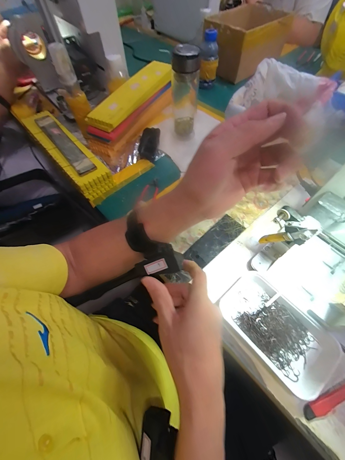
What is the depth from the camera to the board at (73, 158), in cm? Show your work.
Edge pixels: (35, 114), (107, 196)
True size across the view: about 30.4 cm
Apparent size = sqrt((107 - 35)^2 + (196 - 114)^2) = 109 px
Focal length: about 190 px
Depth = focal length * true size / apparent size = 190 * 30.4 / 109 = 53.0 cm
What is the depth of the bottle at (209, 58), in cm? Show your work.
Edge pixels: (209, 28), (208, 88)
True size across the view: about 21.4 cm
Apparent size = sqrt((209 - 208)^2 + (88 - 28)^2) = 60 px
Depth = focal length * true size / apparent size = 190 * 21.4 / 60 = 67.8 cm
